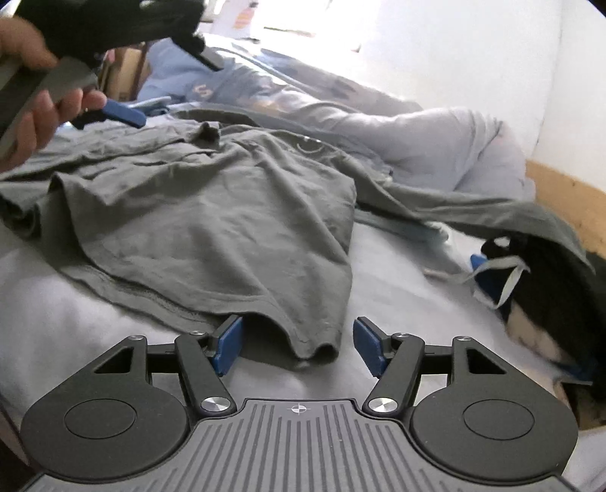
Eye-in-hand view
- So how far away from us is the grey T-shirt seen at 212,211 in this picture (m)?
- That's 0.24m.
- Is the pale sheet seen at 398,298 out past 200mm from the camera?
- yes
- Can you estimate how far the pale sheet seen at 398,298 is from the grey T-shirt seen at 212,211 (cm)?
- Estimated: 18cm.
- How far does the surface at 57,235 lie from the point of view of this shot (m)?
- I'd say 0.15m.
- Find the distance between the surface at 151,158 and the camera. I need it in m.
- 0.30m or so.
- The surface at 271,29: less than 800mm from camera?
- no
